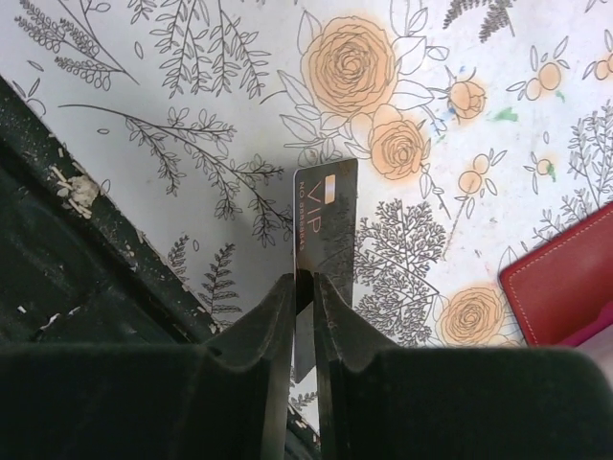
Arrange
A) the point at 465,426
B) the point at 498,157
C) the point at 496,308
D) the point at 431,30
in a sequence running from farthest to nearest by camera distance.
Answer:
the point at 496,308, the point at 498,157, the point at 431,30, the point at 465,426

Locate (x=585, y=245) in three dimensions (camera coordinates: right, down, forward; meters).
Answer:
(0.154, 0.007, 0.206)

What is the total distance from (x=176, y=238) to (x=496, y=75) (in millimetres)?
162

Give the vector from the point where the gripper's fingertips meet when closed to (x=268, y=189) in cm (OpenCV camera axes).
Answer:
(-1.5, -3.9, 1.6)

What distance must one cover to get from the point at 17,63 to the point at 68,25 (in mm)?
23

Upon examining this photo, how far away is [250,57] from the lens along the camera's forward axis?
0.149m

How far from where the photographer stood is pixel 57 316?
166 millimetres

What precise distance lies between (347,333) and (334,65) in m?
0.116

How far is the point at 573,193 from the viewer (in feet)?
0.651

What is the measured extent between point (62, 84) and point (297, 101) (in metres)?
0.089

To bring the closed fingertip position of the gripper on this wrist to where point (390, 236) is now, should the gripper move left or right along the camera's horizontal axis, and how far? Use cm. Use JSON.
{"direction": "right", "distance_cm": 4.2}

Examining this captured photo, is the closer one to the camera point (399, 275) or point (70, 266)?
point (70, 266)

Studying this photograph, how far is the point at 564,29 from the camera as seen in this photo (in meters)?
0.172

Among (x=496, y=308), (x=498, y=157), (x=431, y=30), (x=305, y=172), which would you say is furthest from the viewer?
(x=496, y=308)

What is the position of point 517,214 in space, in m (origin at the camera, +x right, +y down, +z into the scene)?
(0.110, -0.010, 0.195)

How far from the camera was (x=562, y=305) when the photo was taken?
213 mm

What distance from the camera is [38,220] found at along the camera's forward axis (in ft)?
0.503

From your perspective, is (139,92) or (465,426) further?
(139,92)

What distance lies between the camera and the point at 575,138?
189 millimetres

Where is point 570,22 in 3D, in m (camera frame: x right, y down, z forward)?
(0.121, -0.097, 0.171)

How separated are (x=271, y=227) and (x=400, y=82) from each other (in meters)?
0.085

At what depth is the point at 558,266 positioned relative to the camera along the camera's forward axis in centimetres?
20.6

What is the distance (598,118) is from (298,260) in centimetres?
17.2

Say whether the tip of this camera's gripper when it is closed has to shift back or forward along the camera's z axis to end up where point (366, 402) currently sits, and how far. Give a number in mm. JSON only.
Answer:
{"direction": "back", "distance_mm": 102}

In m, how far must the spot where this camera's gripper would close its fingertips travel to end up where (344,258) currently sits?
0.031

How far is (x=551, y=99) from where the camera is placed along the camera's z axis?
0.180 m
